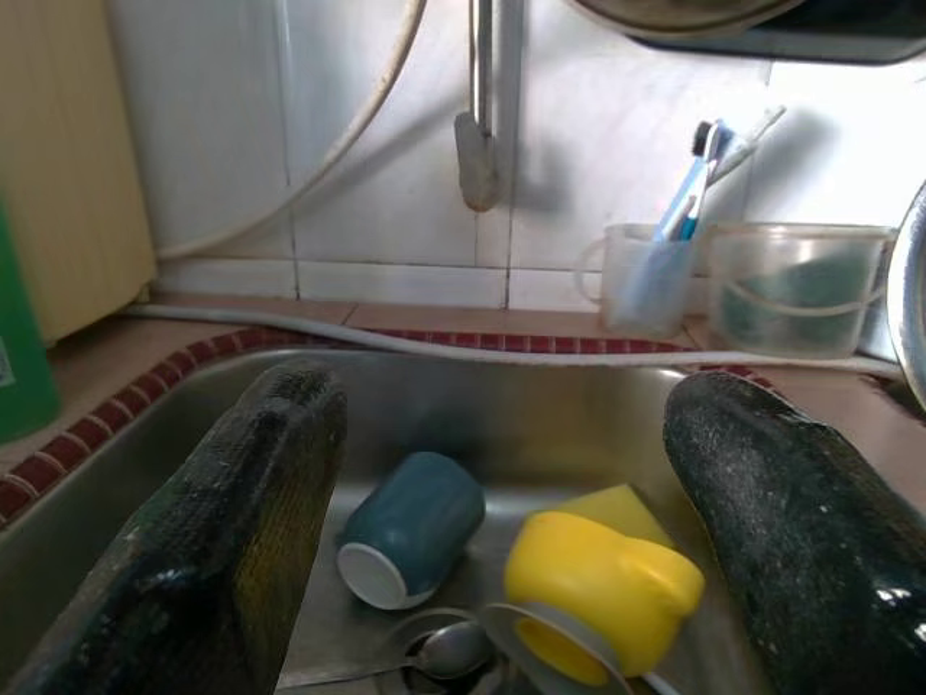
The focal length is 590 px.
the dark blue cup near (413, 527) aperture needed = 3.1 in
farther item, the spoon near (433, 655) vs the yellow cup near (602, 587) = the spoon
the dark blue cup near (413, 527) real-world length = 4.4 in
